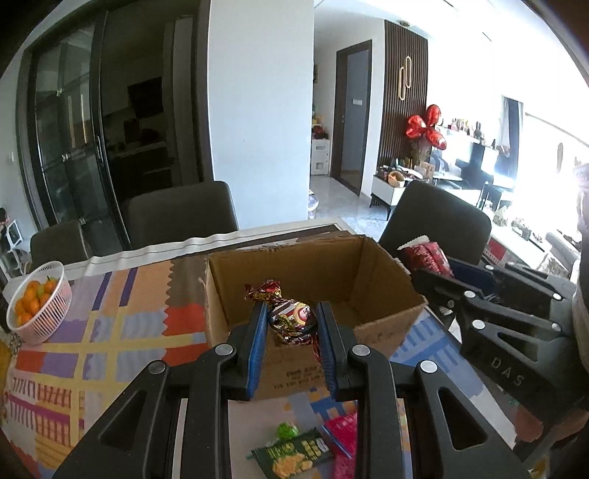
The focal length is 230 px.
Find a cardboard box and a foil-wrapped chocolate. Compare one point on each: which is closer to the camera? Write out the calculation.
Cardboard box: pixel (369, 290), depth ≈ 33.7 cm
Foil-wrapped chocolate: pixel (291, 318), depth ≈ 11.1 cm
Comparison: 11.1 < 33.7
Closer to the camera: foil-wrapped chocolate
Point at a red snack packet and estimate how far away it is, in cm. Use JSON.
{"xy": [428, 255], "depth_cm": 13.2}
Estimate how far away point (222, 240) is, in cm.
58.7
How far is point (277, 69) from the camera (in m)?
0.953
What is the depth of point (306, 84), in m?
1.046
